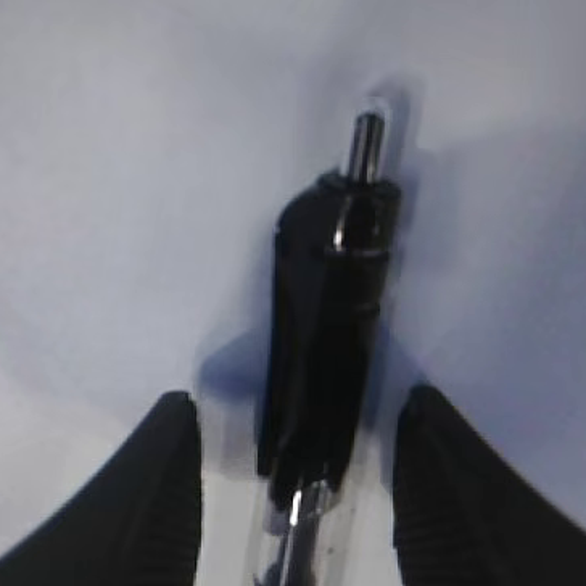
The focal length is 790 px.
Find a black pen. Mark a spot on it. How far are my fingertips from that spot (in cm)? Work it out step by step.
Where the fingertips would meet: pixel (293, 411), depth ≈ 12.1 cm
Black pen: pixel (335, 229), depth ≈ 10.4 cm
Ahead = object depth − fingertip depth = 10.4 − 12.1 = -1.7 cm
Right of the fingertips ≈ 0.6 cm
Down from the fingertips ≈ -2.8 cm
Straight-line distance = √(ahead² + right² + down²) = √((-1.7)² + 0.6² + (-2.8)²) = 3.3 cm
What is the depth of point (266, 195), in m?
0.113
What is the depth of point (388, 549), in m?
0.129
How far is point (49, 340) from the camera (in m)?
0.127
